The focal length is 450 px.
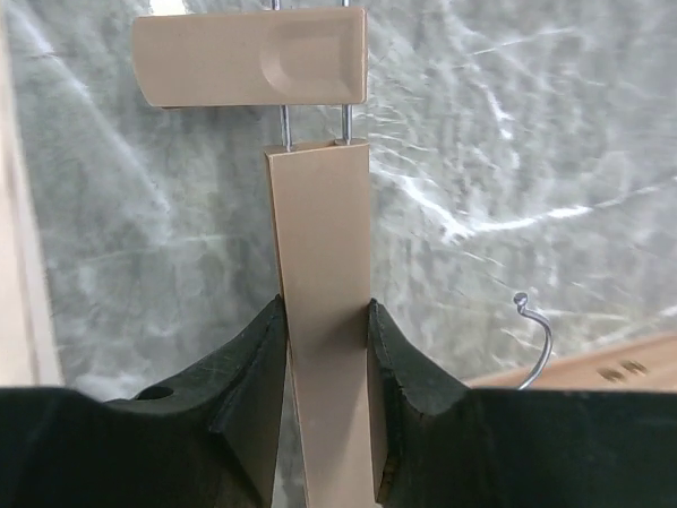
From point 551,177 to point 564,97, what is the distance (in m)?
0.039

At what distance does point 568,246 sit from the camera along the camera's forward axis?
0.254m

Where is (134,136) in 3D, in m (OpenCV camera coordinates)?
(-0.067, -0.039, 0.147)

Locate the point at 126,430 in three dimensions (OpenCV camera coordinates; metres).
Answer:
(-0.021, 0.017, 0.043)

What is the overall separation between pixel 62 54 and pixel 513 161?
18.9cm

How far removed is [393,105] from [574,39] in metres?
0.105

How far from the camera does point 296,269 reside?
12.7cm

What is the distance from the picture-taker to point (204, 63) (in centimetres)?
10.6

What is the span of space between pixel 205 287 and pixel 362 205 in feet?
0.256

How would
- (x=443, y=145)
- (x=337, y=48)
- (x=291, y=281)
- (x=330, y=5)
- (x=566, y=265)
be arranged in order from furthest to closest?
(x=566, y=265)
(x=443, y=145)
(x=330, y=5)
(x=291, y=281)
(x=337, y=48)

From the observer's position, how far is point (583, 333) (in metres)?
0.284

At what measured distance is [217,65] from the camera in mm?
106

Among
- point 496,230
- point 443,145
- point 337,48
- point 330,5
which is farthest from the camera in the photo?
point 496,230

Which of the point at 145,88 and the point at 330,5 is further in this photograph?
the point at 330,5

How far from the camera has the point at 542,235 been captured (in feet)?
0.793

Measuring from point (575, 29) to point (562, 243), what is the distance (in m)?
0.110

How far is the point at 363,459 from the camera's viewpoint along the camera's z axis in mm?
167

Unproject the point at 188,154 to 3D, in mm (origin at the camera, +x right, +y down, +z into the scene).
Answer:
(-52, -35, 155)

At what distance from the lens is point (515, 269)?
240mm

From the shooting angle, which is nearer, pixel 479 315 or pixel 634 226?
pixel 479 315

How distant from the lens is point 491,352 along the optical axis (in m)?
0.251

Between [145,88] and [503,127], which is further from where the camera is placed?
[503,127]
